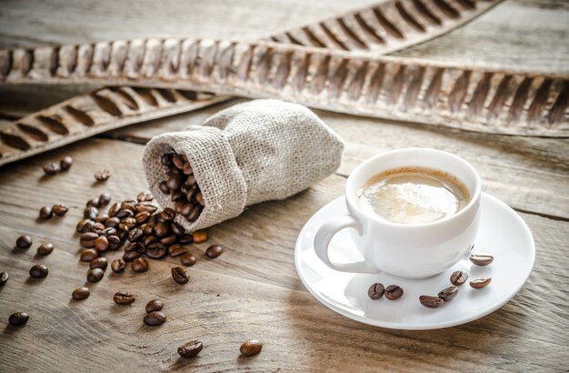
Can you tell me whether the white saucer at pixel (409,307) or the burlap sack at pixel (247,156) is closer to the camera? the white saucer
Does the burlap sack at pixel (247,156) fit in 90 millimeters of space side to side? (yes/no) yes
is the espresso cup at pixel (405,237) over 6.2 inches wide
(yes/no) no
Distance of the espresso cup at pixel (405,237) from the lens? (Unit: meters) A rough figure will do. about 0.46 meters
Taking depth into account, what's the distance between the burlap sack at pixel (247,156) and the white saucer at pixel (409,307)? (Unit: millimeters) about 139 millimeters
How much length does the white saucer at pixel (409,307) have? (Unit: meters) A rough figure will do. about 0.12 meters
